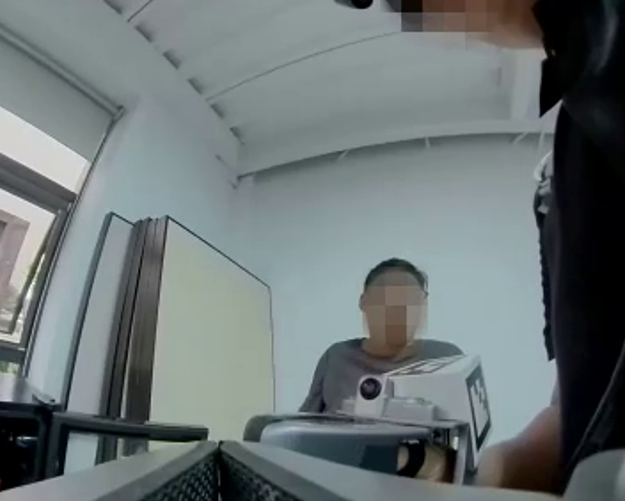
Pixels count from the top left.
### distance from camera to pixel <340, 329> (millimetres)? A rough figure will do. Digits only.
1459

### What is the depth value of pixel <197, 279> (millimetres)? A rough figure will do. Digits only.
1049

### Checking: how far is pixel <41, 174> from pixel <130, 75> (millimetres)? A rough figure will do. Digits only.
764

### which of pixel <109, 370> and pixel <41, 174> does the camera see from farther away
pixel <41, 174>

